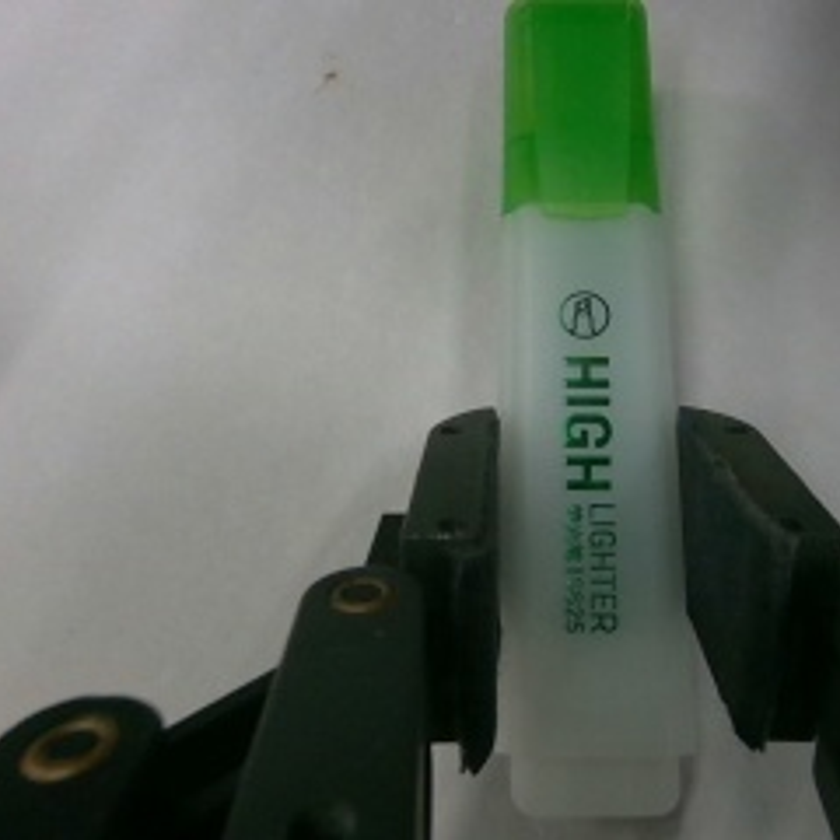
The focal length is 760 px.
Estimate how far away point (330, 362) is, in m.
0.136
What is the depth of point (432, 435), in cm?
9.5
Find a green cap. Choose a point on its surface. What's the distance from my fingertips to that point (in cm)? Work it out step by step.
Where the fingertips would meet: at (594, 463), depth: about 11.2 cm
Green cap: at (579, 117), depth: about 10.7 cm
Forward = object depth - fingertip depth = 10.7 - 11.2 = -0.5 cm
Right of the fingertips: about -0.3 cm
Down from the fingertips: about -4.9 cm
Total distance = sqrt(forward^2 + right^2 + down^2) = sqrt((-0.5)^2 + (-0.3)^2 + (-4.9)^2) = 4.9 cm
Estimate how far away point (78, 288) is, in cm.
14.6
